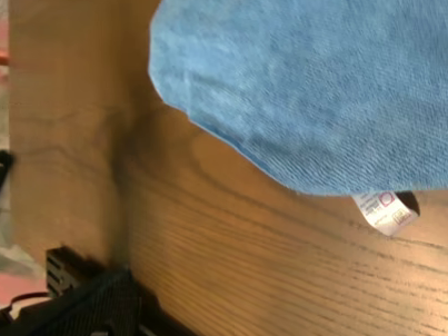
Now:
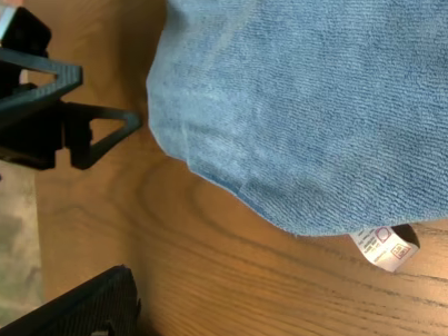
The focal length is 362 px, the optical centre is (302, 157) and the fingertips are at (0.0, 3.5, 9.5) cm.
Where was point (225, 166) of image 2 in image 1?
[228, 120]
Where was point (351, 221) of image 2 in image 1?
[358, 183]
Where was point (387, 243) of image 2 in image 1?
[389, 207]
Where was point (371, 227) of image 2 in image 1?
[377, 190]
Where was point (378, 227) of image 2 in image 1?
[383, 191]
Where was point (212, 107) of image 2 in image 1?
[221, 58]
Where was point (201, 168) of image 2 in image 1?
[202, 119]
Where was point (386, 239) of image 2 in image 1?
[388, 204]
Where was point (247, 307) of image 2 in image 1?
[234, 260]
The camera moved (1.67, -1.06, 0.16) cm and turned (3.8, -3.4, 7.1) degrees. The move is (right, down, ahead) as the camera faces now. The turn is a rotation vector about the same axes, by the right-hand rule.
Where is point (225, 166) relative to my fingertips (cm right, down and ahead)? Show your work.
Match in image 1: (228, 120)
Lens distortion: small
Corrected for the turn = (228, 120) rotated by (-3.8, 3.4, -7.1) degrees = (248, 152)
Shift in x = 248 − 225 = 23 px
Pixels from centre = 248 − 302 = -54 px
Depth = (focal length × move right − pixels from centre × move ahead) ÷ shift = (362 × 1.67 − (-54) × 0.16) ÷ 23 = (604.54 − (-8.64)) ÷ 23 = 613.18 ÷ 23 = 26.7 cm
Right of the camera = (x − centre x) × depth ÷ focal length = (225 − 302) × 26.7 ÷ 362 = -5.7 cm
Down from the camera = (y − centre y) × depth ÷ focal length = (166 − 157) × 26.7 ÷ 362 = 0.7 cm
Offset = (right, down, depth) − fingertips = (-5.7, 0.7, 26.7) − (0.0, 3.5, 9.5) = (-5.7, -2.8, 17.2) cm
Between the fingers? no
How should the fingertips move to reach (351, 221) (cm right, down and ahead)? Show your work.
Match in image 1: (358, 183)
Lens distortion: small
Corrected for the turn = (358, 183) rotated by (-3.8, 3.4, -7.1) degrees = (385, 199)
Shift in x = 385 − 351 = 34 px
Pixels from centre = 385 − 302 = 83 px
Depth = (focal length × move right − pixels from centre × move ahead) ÷ shift = (362 × 1.67 − 83 × 0.16) ÷ 34 = (604.54 − 13.28) ÷ 34 = 591.26 ÷ 34 = 17.4 cm
Right of the camera = (x − centre x) × depth ÷ focal length = (351 − 302) × 17.4 ÷ 362 = 2.4 cm
Down from the camera = (y − centre y) × depth ÷ focal length = (221 − 157) × 17.4 ÷ 362 = 3.1 cm
Offset = (right, down, depth) − fingertips = (2.4, 3.1, 17.4) − (0.0, 3.5, 9.5) = (2.4, -0.4, 7.9) cm
Between the fingers? no
